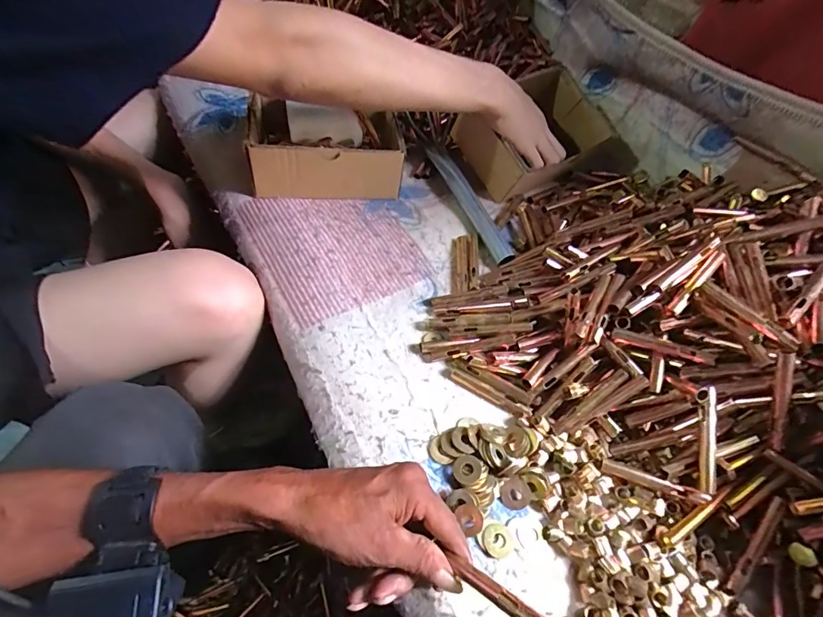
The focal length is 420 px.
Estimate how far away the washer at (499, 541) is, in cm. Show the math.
Edge pixels: (497, 522), (497, 558)
True span ≈ 2.9 cm
Span in pixels = 558 - 522 = 36 px
Distance from the camera = focal length × true span / span in pixels = 420 × 2.9 / 36 = 33.8 cm
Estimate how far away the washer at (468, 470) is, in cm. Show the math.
Edge pixels: (452, 470), (483, 471)
True span ≈ 2.7 cm
Span in pixels = √((483 - 452)² + (471 - 470)²) = 31 px
Distance from the camera = focal length × true span / span in pixels = 420 × 2.7 / 31 = 36.6 cm
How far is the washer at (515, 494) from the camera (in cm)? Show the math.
Edge pixels: (515, 475), (515, 510)
True span ≈ 3.0 cm
Span in pixels = 510 - 475 = 35 px
Distance from the camera = focal length × true span / span in pixels = 420 × 3.0 / 35 = 36.0 cm
